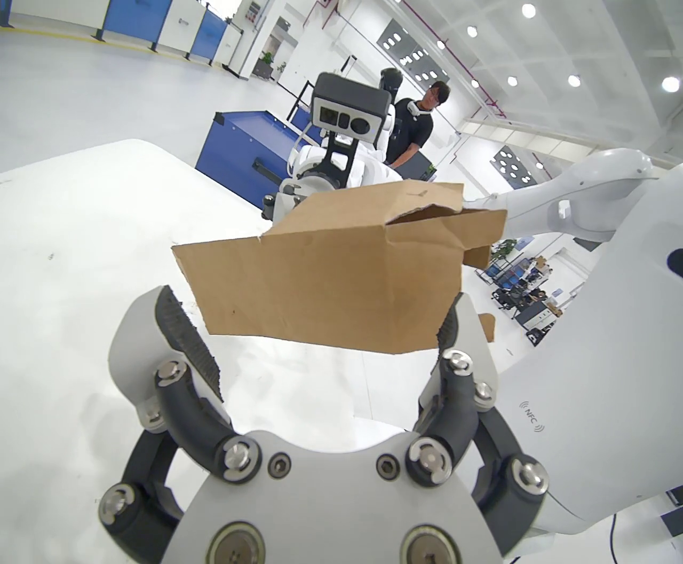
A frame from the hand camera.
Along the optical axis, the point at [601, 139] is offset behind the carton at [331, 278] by 3.93 m.
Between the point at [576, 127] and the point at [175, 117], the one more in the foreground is the point at [175, 117].
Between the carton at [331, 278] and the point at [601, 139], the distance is 6.75 m.
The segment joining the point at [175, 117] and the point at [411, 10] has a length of 5.69 m.
